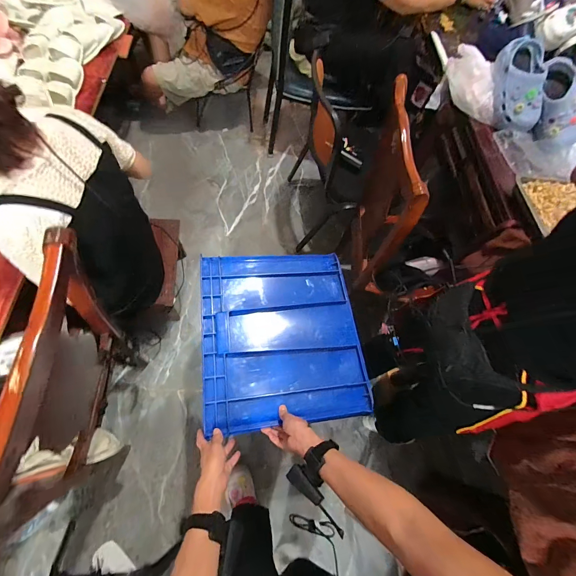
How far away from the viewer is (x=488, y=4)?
1.327 metres

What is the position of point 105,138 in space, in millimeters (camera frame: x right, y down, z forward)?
(-481, -394, 744)

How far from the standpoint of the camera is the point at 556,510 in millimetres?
639

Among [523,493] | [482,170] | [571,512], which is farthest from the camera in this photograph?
[482,170]

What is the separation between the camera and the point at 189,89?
1.632m

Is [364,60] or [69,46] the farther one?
[364,60]

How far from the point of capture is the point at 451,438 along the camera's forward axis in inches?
50.53

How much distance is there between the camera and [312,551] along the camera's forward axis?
1.121m

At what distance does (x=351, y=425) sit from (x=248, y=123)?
6.543 ft

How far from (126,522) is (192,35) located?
7.664 ft

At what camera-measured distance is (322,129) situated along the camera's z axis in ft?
4.517

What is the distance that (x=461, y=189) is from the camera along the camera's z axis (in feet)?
3.514

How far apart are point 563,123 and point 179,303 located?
5.186 ft

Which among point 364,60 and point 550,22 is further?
point 364,60

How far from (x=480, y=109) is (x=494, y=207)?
1.313 ft

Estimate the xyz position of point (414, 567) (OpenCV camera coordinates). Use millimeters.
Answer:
(141, 312, 330)

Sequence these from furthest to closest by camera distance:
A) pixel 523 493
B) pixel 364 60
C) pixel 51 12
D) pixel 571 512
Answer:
pixel 364 60
pixel 51 12
pixel 523 493
pixel 571 512

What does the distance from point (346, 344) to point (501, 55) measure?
109.3 cm

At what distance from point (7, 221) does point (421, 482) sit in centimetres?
173.0

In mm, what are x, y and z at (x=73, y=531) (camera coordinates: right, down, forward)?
(-749, 848, 992)

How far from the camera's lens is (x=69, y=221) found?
2.063 feet

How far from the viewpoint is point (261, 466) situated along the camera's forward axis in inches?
48.60

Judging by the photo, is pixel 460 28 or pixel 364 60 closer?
pixel 460 28
